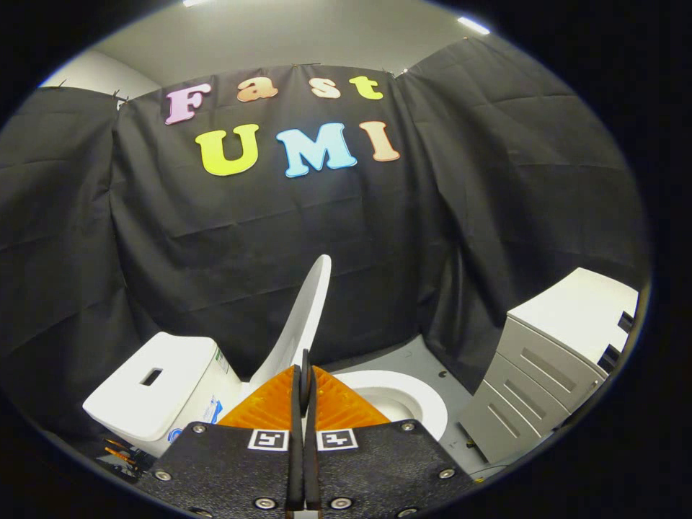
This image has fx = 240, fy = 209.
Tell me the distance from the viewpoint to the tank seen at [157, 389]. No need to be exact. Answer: roughly 9in
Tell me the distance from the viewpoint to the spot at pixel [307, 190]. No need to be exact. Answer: roughly 42in
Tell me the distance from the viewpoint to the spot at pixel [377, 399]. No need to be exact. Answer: roughly 18in
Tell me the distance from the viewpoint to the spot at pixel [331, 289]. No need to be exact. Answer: roughly 43in
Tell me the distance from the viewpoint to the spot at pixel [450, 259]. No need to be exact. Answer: roughly 48in
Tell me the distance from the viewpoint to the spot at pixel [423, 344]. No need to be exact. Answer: roughly 47in
